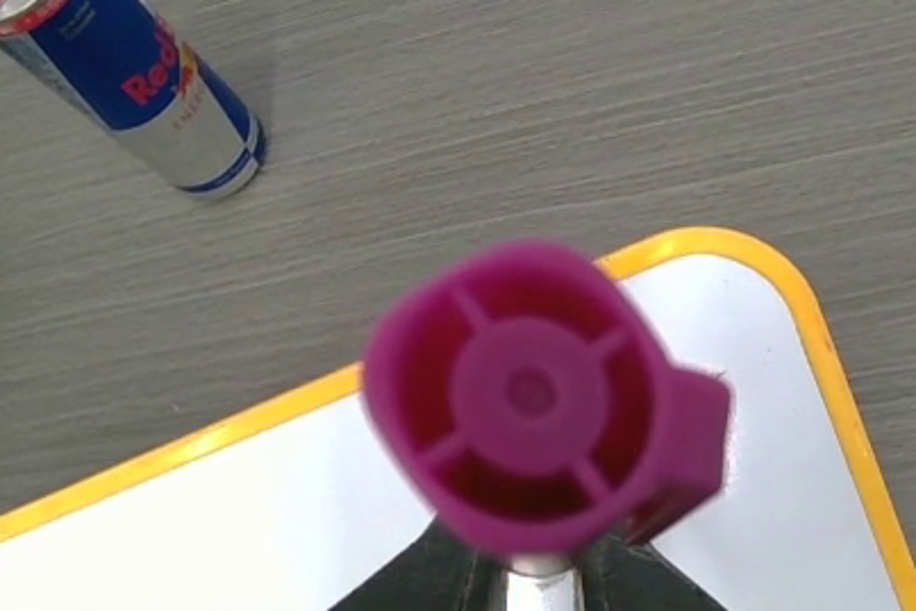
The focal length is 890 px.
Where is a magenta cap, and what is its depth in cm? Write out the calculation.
Position in the image: (526, 398)
Edges: (441, 515), (640, 315)
Size in the image = √((640 - 441)² + (515 - 315)²) = 282 px
Real size ≈ 2.2 cm
Distance from the camera = focal length × real size / size in the image = 890 × 2.2 / 282 = 6.9 cm
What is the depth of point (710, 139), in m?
0.376
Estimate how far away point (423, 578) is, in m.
0.097
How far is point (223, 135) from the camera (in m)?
0.396
